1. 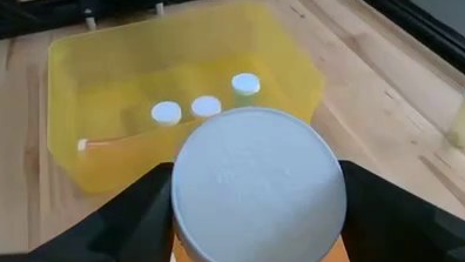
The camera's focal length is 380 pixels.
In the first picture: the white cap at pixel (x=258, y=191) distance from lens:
94mm
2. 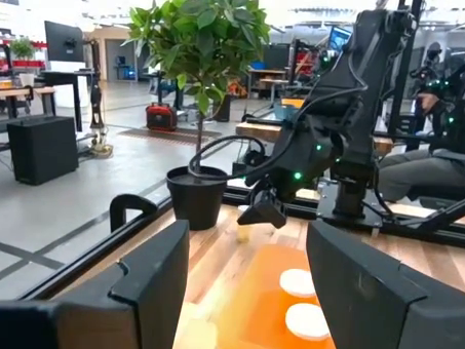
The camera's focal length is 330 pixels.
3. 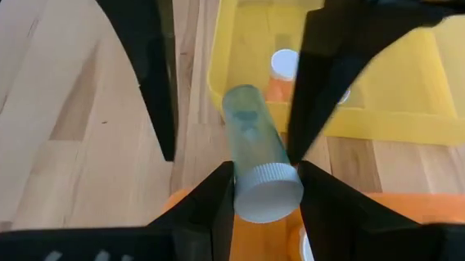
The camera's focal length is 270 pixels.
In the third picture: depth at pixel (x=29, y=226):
219mm
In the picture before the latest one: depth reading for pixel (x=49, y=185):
3062mm
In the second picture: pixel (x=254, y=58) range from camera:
560mm
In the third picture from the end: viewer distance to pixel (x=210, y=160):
96mm
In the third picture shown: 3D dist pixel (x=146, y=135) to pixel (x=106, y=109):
50mm
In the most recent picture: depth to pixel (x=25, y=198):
228mm
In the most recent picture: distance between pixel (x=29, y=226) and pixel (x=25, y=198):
25mm
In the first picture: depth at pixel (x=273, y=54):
450mm
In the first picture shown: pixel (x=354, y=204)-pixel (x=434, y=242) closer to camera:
pixel (x=434, y=242)
